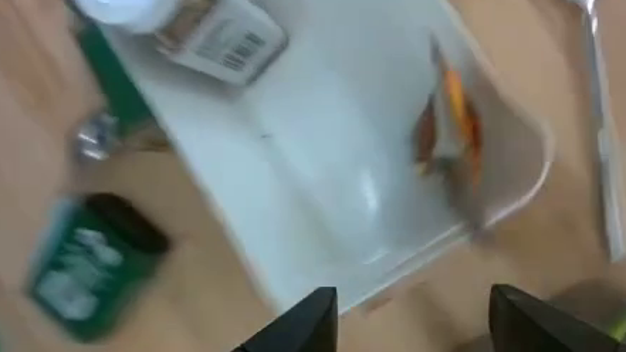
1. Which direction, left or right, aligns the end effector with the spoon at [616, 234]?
Right
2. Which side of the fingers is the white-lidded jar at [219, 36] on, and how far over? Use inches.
3.4 in left
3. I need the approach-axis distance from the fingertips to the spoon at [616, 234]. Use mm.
About 142 mm
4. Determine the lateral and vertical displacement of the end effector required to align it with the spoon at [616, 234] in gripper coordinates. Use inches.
4.8 in right; 1.4 in down
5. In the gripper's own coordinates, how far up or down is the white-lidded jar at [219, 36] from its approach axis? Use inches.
2.6 in up
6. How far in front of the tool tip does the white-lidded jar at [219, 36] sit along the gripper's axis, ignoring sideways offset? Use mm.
About 139 mm
